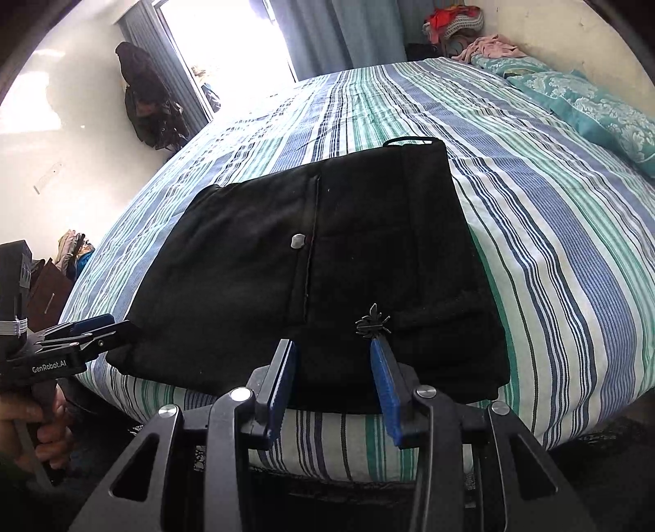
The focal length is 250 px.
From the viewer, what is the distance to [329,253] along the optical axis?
0.153 metres

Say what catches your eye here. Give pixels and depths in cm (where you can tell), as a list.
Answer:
- folded pants (310, 262): 15.4 cm
- bed (552, 254)

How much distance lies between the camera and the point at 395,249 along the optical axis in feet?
0.469

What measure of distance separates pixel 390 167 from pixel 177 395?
0.245 m

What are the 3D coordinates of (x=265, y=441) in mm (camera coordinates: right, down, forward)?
(-19, 45, 59)

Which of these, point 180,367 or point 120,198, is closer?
point 180,367

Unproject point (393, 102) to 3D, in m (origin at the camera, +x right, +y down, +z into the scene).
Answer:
(0.168, -0.480, 0.543)

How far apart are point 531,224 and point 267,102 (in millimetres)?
1258

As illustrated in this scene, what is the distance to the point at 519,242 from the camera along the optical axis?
0.170m

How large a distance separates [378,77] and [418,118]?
0.709 metres

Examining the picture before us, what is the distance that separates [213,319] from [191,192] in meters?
0.415

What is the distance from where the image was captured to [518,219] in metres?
0.185

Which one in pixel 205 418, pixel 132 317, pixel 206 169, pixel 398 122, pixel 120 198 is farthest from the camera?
pixel 120 198

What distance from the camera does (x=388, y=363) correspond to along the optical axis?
9.1cm

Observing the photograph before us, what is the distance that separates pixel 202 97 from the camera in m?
2.016

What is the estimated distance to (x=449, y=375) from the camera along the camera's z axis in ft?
0.348

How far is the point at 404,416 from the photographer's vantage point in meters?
0.066

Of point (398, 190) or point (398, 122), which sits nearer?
point (398, 190)
